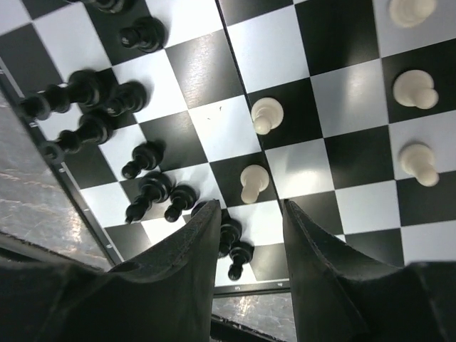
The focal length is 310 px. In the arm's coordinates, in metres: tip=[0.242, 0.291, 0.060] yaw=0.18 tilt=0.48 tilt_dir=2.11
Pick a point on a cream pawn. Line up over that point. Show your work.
Cream pawn: pixel (253, 182)
Spot straight below the gripper: (258, 187)
Error right in the picture ≈ -0.003 m
Error up in the picture ≈ 0.003 m
Picture right, in the arm's axes = (cos(yaw), sin(yaw)) = (cos(0.18), sin(0.18)) = (0.984, 0.179)
Picture up, in the arm's axes = (-sin(yaw), cos(yaw)) = (-0.179, 0.984)
Move = error right × picture right + error up × picture up = -0.003 × (0.984, 0.179) + 0.003 × (-0.179, 0.984) = (-0.003, 0.002) m
New position = tip + move = (0.242, 0.291) + (-0.003, 0.002) = (0.239, 0.293) m
Length of the move = √((-0.003)² + 0.002²) = 0.004 m
Already lined up (within 0.02 m)? 0.004 < 0.02, so yes
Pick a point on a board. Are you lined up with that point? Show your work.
Board: pixel (350, 97)
Spot straight below the gripper: (258, 187)
Error right in the picture ≈ 0.043 m
Error up in the picture ≈ 0.049 m
Picture right, in the arm's axes = (cos(yaw), sin(yaw)) = (cos(0.18), sin(0.18)) = (0.984, 0.179)
Picture up, in the arm's axes = (-sin(yaw), cos(yaw)) = (-0.179, 0.984)
Move = error right × picture right + error up × picture up = 0.043 × (0.984, 0.179) + 0.049 × (-0.179, 0.984) = (0.034, 0.056) m
New position = tip + move = (0.242, 0.291) + (0.034, 0.056) = (0.276, 0.347) m
Length of the move = √(0.034² + 0.056²) = 0.066 m
Lined up (within 0.02 m)? 0.066 ≥ 0.02, so no
